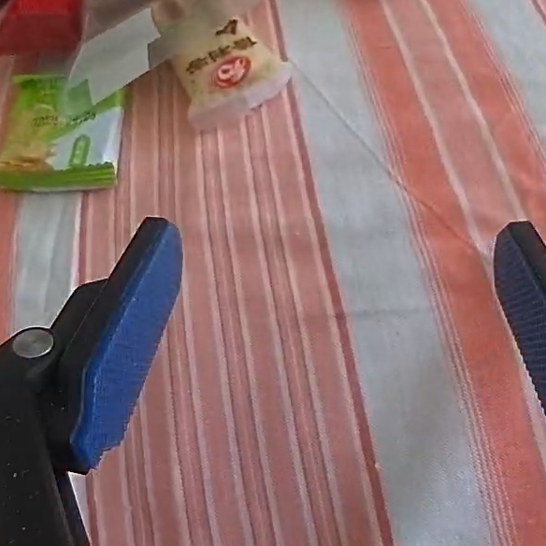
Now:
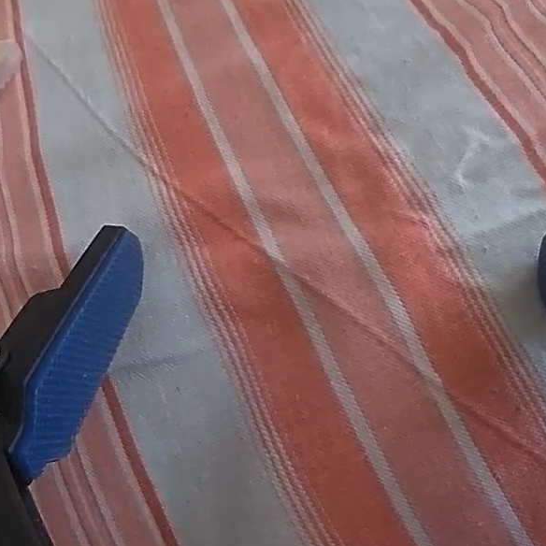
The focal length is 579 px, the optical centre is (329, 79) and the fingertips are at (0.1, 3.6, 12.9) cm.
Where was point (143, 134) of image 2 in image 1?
[392, 153]
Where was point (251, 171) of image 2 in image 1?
[471, 193]
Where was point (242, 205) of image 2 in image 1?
[462, 214]
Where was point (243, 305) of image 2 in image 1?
[455, 281]
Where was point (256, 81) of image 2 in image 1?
[478, 132]
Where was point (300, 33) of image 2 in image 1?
[511, 103]
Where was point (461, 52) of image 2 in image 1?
out of view
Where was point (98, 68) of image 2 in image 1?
[355, 98]
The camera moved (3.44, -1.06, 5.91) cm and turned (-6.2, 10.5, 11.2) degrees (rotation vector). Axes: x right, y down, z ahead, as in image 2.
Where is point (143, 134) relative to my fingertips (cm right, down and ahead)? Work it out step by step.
Same point in image 1: (392, 153)
Lens distortion: small
Without the rotation = (392, 153) rotated by (6.2, -10.5, -11.2) degrees = (293, 87)
Parallax in x = 293 - 143 = 150 px
Pixels from centre = 293 - 329 = -36 px
Depth = (focal length * move right - pixels from centre * move ahead) / parallax = (579 * 3.44 - (-36) * 5.91) / 150 = (1991.76 - (-212.76)) / 150 = 2204.52 / 150 = 14.7 cm
Right of the camera: about -4.9 cm
Down from the camera: about 1.4 cm
Offset = (right, down, depth) - fingertips = (-4.9, 1.4, 14.7) - (0.1, 3.6, 12.9) = (-5.0, -2.2, 1.8) cm
Would the fingertips close on that exact spot? no
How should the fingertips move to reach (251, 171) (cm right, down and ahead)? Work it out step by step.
Same point in image 1: (471, 193)
Lens distortion: small
Without the rotation = (471, 193) rotated by (6.2, -10.5, -11.2) degrees = (374, 109)
Parallax in x = 374 - 251 = 123 px
Pixels from centre = 374 - 329 = 45 px
Depth = (focal length * move right - pixels from centre * move ahead) / parallax = (579 * 3.44 - 45 * 5.91) / 123 = (1991.76 - 265.95) / 123 = 1725.81 / 123 = 14.0 cm
Right of the camera = (x - centre x) * depth / focal length = (251 - 329) * 14.0 / 579 = -1.9 cm
Down from the camera = (y - centre y) * depth / focal length = (171 - 79) * 14.0 / 579 = 2.2 cm
Offset = (right, down, depth) - fingertips = (-1.9, 2.2, 14.0) - (0.1, 3.6, 12.9) = (-2.0, -1.4, 1.1) cm
Would the fingertips close on that exact spot? maybe
